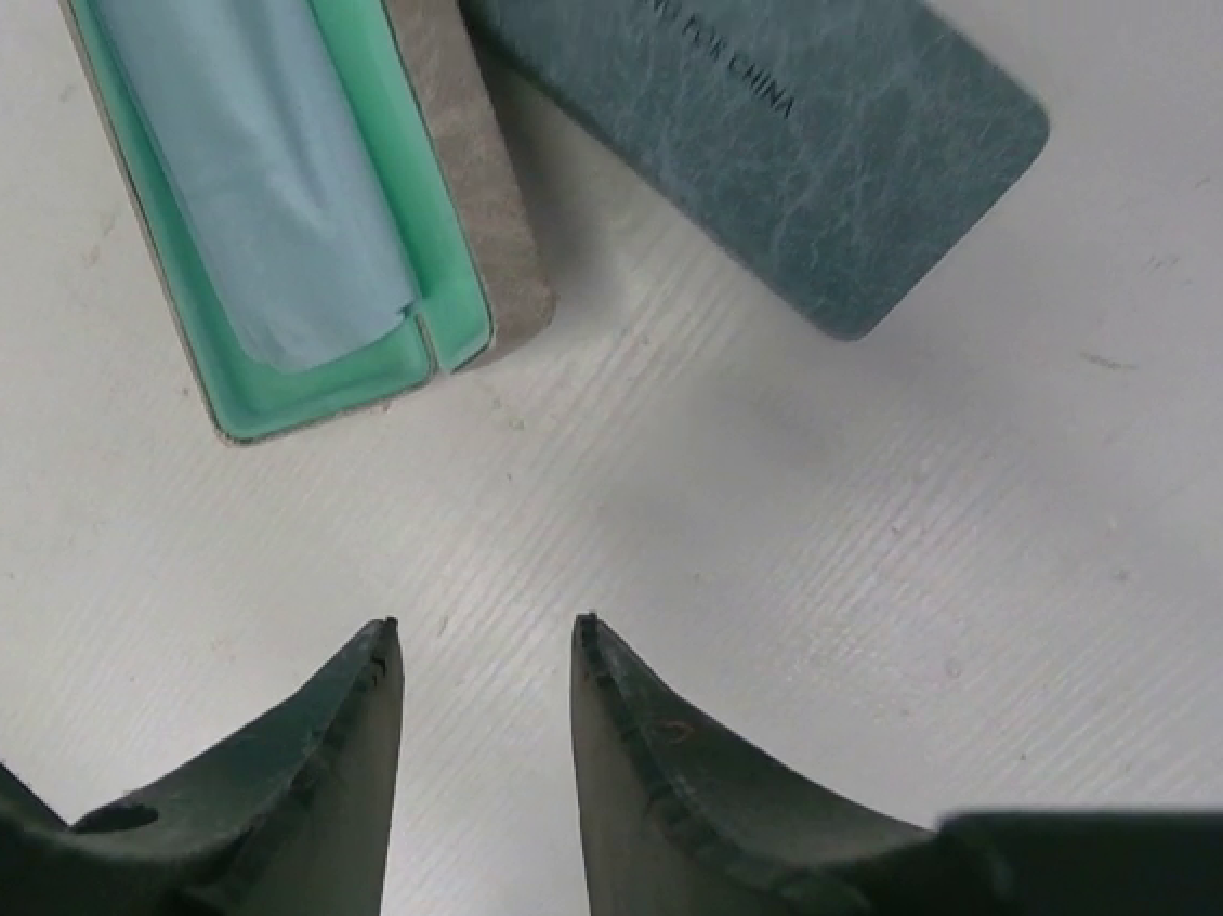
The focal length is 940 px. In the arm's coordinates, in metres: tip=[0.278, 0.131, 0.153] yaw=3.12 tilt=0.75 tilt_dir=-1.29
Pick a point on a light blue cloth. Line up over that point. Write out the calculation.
Light blue cloth: at (226, 63)
Going straight down, the gripper lands at: (613, 496)
Error right in the picture ~ -0.108 m
Error up in the picture ~ 0.123 m
Picture right, in the arm's axes = (cos(yaw), sin(yaw)) = (cos(3.12), sin(3.12)) = (-1.000, 0.022)
Picture up, in the arm's axes = (-sin(yaw), cos(yaw)) = (-0.022, -1.000)
Move = error right * picture right + error up * picture up = -0.108 * (-1.000, 0.022) + 0.123 * (-0.022, -1.000) = (0.105, -0.125) m
New position = tip + move = (0.278, 0.131) + (0.105, -0.125) = (0.383, 0.006) m
Distance to move = sqrt(0.105**2 + (-0.125)**2) = 0.163 m
Lined up already (within 0.02 m)? 0.163 >= 0.02, so no
